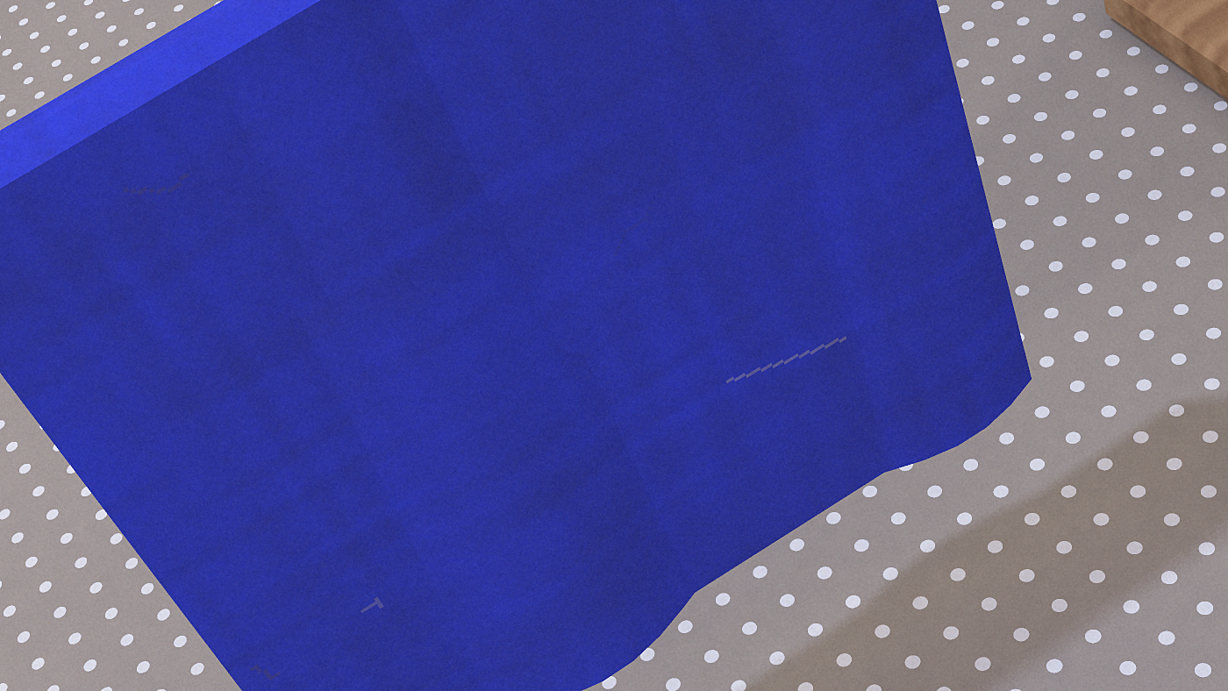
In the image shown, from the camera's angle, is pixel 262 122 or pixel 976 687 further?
pixel 976 687

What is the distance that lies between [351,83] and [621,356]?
0.221ft

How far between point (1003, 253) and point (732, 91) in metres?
0.14

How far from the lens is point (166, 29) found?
0.55m

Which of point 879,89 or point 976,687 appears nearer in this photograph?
point 879,89

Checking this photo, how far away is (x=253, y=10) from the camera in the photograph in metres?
0.25

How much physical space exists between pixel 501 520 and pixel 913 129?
3.31 inches

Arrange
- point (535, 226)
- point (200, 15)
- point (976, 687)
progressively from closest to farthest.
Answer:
point (200, 15), point (535, 226), point (976, 687)

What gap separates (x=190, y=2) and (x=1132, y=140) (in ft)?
0.85

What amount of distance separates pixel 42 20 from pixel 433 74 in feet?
1.11

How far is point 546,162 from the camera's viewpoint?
0.28 meters

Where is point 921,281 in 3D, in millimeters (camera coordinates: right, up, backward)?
(48, 10, -326)

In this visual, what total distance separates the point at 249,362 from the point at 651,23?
0.07m

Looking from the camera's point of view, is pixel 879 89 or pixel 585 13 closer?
pixel 585 13

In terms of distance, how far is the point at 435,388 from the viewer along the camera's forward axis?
292 mm

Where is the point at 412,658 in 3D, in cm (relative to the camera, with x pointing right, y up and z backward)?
(-3.1, -4.9, -32.3)

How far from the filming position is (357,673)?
1.048 feet

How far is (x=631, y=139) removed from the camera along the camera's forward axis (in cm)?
28.7

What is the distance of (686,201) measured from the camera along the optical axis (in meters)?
0.30

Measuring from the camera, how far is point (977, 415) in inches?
13.71

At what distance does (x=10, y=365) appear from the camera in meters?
0.26

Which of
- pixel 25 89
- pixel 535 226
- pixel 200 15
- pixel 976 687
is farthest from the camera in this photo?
pixel 25 89

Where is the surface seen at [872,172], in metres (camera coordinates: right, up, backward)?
(0.038, 0.026, -0.309)
